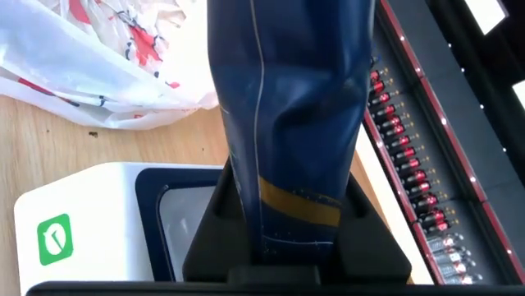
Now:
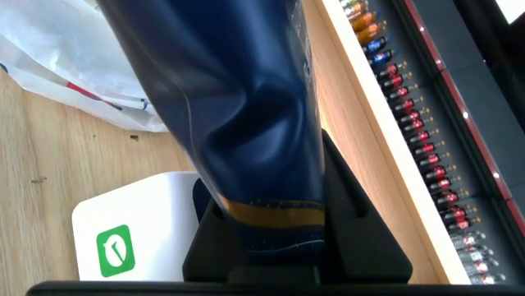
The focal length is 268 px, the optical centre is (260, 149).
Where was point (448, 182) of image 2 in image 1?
[428, 185]
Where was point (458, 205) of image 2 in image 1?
[438, 207]
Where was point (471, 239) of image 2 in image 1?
[450, 241]
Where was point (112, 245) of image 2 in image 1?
[52, 234]
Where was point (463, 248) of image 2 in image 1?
[443, 250]
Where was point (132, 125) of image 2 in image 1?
[90, 121]
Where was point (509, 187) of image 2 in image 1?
[485, 189]
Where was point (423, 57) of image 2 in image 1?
[404, 65]
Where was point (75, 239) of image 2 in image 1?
[18, 230]
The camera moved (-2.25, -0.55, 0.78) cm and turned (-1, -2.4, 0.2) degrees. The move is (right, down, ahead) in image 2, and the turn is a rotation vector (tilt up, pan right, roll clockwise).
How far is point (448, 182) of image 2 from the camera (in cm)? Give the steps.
In image 1: (428, 185)
Lens distortion: small
With the camera's turn undone = (428, 185) rotated by (1, 2.4, -0.2) degrees = (444, 181)
Shift in x = 444 - 448 = -4 px, too small to triangulate
Depth ≈ 175.9 cm
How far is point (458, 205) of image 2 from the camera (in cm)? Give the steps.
In image 1: (438, 207)
Lens distortion: small
With the camera's turn undone = (438, 207) rotated by (1, 2.4, -0.2) degrees = (454, 203)
Shift in x = 454 - 458 = -4 px, too small to triangulate
Depth ≈ 173.2 cm
